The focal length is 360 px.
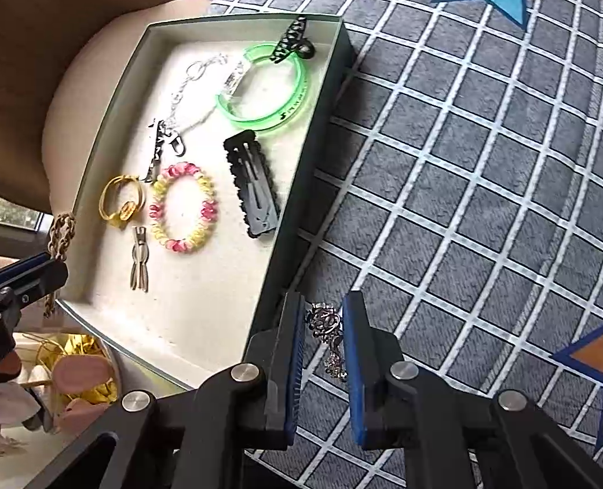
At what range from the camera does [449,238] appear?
22.0 cm

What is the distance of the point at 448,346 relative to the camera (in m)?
0.213

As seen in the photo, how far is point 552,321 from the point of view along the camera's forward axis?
19.0 centimetres

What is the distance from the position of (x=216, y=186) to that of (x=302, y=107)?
0.301ft

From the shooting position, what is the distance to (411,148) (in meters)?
0.234

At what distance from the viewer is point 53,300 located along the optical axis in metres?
0.200

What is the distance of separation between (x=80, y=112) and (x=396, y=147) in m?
0.604

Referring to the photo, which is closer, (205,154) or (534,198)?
(534,198)

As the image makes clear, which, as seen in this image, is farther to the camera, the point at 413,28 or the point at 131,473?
the point at 413,28

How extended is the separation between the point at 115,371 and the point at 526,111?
1202 millimetres

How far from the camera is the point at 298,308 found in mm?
111

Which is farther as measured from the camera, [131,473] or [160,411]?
[160,411]

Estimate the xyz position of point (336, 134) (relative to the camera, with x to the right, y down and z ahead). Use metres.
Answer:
(0.025, -0.081, 0.253)

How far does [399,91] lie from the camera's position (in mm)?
241

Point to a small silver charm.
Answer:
[329,335]

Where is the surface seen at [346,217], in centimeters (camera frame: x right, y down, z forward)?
(3.1, -1.8, 24.4)

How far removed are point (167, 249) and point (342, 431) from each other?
19.7 centimetres

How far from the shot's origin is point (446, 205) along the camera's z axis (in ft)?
0.733

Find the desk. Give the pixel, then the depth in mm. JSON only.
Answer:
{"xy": [504, 167], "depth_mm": 212}
